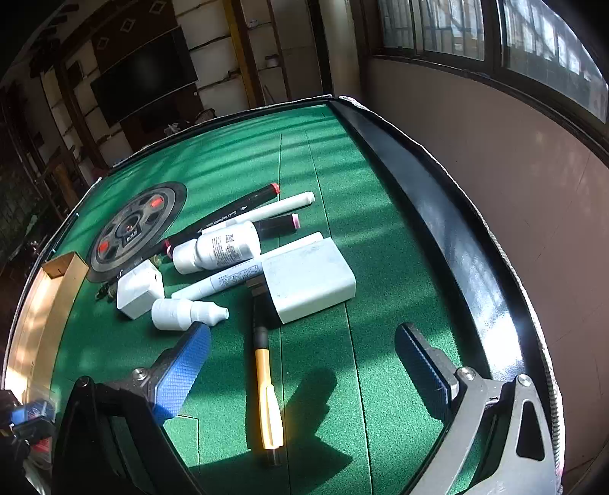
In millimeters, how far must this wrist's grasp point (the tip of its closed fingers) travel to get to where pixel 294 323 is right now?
39

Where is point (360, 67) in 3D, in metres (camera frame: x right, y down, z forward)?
(0.480, -1.594, 1.453)

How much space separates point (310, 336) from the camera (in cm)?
15.7

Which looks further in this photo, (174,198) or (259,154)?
(259,154)

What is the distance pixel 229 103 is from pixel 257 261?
8.152 feet

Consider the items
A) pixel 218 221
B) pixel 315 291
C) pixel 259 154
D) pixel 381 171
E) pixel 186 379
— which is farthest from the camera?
pixel 259 154

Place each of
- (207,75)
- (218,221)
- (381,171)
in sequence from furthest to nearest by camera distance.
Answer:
(207,75) → (381,171) → (218,221)

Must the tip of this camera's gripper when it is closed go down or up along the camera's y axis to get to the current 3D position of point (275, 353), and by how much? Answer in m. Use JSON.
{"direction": "down", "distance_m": 0.031}

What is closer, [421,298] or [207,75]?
[421,298]

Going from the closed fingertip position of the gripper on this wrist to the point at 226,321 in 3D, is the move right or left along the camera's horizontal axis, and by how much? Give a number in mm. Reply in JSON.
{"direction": "left", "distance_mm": 62}

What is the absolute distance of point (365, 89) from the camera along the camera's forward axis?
63.23 inches

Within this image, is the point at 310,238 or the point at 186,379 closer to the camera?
the point at 186,379

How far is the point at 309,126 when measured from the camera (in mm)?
430

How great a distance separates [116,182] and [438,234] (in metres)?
0.788

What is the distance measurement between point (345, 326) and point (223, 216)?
0.176m

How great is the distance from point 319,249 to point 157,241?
8.80 inches

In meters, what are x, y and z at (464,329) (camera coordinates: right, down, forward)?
(0.116, 0.053, 0.134)

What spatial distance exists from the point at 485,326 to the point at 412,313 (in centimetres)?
5.8

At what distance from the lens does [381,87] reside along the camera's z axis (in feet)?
4.566

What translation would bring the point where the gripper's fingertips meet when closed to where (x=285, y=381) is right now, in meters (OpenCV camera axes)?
(-0.013, 0.046, 0.009)

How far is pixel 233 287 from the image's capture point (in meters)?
0.196

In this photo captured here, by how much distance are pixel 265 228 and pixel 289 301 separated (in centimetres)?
9.6

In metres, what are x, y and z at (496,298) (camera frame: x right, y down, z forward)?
(0.150, 0.032, 0.134)

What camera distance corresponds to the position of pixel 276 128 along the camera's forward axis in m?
0.452

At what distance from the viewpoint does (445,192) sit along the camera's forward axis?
0.727 feet

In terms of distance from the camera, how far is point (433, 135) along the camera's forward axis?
3.307 ft

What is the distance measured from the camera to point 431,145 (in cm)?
106.1
